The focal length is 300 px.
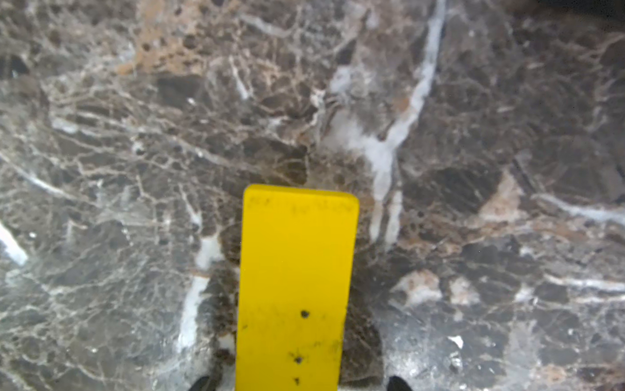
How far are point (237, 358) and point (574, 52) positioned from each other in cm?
12.4

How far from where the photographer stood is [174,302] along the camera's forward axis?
0.305 ft

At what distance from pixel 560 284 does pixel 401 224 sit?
5.6cm

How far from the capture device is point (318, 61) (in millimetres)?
87

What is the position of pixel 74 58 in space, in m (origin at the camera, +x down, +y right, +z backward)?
(-0.036, -0.067, -0.083)

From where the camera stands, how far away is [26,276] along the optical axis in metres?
0.089

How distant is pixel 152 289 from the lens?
92mm

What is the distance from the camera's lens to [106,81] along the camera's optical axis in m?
0.084

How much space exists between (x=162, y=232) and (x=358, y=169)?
0.206 feet

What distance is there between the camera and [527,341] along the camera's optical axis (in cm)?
10.1

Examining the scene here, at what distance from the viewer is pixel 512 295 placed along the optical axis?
0.325 feet

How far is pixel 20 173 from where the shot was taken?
85mm

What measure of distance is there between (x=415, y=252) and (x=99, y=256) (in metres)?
0.100

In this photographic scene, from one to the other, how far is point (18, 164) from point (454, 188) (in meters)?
0.131

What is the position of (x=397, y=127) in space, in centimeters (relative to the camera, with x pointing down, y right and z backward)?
(-1.8, 2.5, -9.0)

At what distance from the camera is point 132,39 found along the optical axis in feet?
0.272

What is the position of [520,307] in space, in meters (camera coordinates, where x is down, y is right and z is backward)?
(0.035, 0.068, -0.100)

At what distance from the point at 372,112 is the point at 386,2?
0.089 feet
